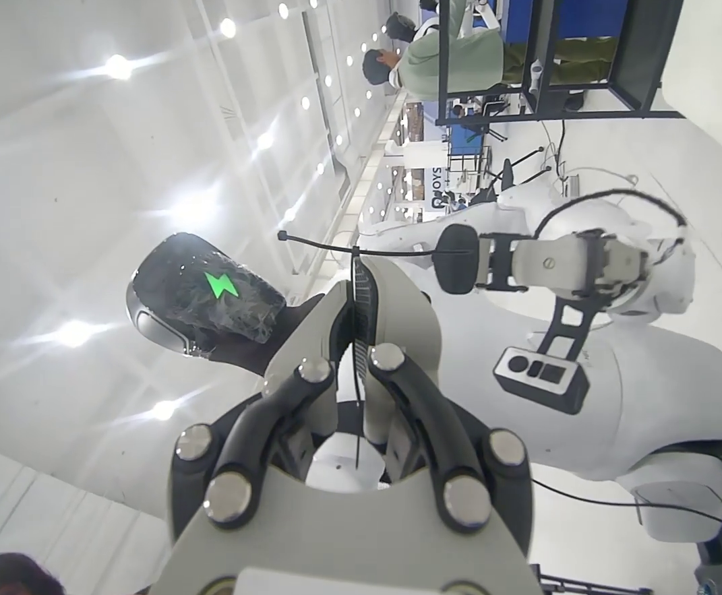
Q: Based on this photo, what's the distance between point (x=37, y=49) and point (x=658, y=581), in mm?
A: 5287
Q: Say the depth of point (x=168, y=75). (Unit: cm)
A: 333.5
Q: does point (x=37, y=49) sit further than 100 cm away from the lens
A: Yep
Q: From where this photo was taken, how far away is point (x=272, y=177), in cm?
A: 507.3
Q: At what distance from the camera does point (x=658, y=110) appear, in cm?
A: 117.0
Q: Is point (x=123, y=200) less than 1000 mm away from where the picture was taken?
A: Nope
